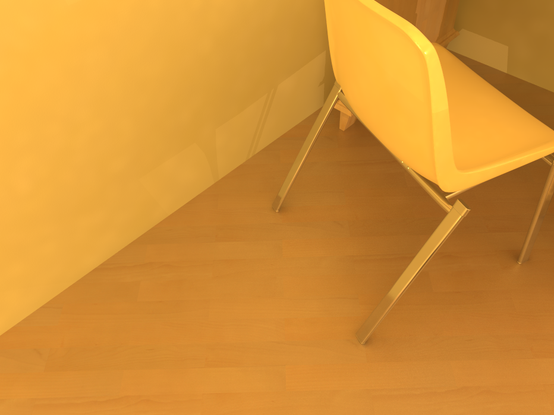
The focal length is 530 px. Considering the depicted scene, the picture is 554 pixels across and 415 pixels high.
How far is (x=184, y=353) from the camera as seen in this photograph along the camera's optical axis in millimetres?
1325

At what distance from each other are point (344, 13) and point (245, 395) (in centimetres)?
88

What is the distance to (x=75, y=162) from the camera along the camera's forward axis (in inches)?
49.9

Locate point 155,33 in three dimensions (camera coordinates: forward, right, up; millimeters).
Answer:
(1244, -288, 412)

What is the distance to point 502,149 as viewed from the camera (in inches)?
45.5

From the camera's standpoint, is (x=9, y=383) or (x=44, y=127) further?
(x=9, y=383)

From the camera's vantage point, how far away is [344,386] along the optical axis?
1.25 metres

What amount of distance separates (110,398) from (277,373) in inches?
15.9

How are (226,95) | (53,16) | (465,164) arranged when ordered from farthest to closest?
(226,95), (465,164), (53,16)

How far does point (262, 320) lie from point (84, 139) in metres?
0.63

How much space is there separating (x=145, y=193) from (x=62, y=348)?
0.46 meters

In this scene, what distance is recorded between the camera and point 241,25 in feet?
4.72

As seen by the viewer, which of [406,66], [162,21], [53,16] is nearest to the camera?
[406,66]

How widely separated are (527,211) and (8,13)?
144 cm

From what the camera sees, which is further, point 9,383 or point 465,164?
point 9,383

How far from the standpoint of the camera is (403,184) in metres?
1.68

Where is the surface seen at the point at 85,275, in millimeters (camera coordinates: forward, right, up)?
(1495, -545, -192)

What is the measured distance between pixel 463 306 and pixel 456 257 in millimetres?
159

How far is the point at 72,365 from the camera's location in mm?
1315

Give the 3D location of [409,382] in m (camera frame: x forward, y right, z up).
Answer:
(1.25, 0.31, -0.42)

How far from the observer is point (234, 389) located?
1.26m

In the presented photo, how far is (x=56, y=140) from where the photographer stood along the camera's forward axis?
120 cm

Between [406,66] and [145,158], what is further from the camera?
[145,158]
